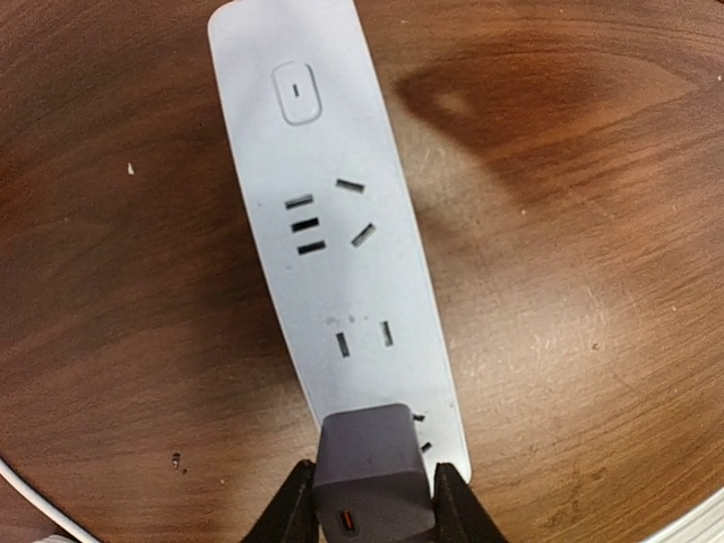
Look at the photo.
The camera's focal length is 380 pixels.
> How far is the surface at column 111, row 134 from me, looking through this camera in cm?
11.7 centimeters.
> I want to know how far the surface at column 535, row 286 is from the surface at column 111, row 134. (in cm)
17.4 centimeters.
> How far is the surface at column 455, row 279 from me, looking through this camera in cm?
13.3 centimeters.
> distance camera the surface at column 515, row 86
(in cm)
12.2 centimeters.
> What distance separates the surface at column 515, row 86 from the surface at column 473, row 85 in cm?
1.7 centimeters.
